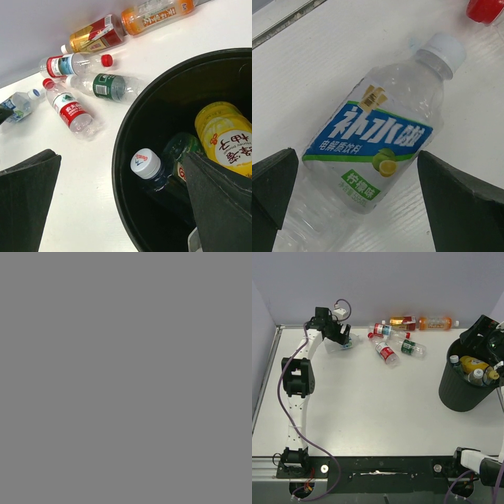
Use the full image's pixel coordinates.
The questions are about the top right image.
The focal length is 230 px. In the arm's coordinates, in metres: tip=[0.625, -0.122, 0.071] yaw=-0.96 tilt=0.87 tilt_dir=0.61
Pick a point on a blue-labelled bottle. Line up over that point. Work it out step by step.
Blue-labelled bottle: at (376, 139)
Where the gripper would land: (356, 153)
Offset right in the picture ~ 0.012 m
Offset up in the picture ~ 0.010 m
Picture right, in the arm's axes = (cos(yaw), sin(yaw)) = (cos(-0.96), sin(-0.96)) = (0.574, -0.819)
Picture up, in the arm's axes = (-sin(yaw), cos(yaw)) = (0.819, 0.574)
Move = offset right * picture right + offset up * picture up = 0.012 * (0.574, -0.819) + 0.010 * (0.819, 0.574) = (0.015, -0.004) m
Goal = tip + move = (0.625, -0.122) + (0.015, -0.004) = (0.640, -0.126) m
Length of the move = sqrt(0.015**2 + (-0.004)**2) = 0.016 m
Already lined up (within 0.02 m)? 0.016 < 0.02, so yes
